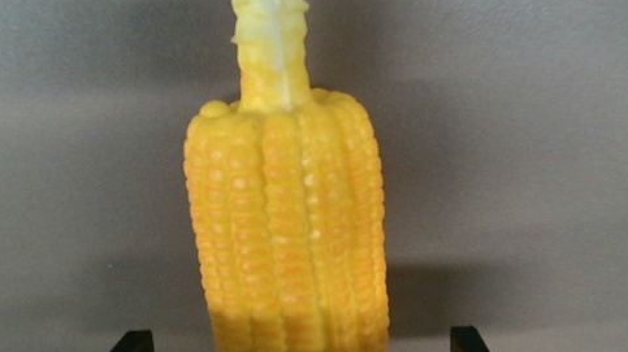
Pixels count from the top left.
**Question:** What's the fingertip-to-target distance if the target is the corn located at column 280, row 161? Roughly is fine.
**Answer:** 3 in

